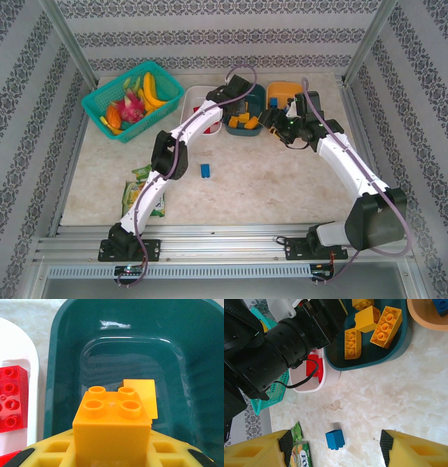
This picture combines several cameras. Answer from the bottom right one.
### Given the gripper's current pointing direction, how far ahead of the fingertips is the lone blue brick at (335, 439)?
About 6.9 in

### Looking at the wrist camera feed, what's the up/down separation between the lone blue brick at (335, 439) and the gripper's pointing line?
7.6 in down

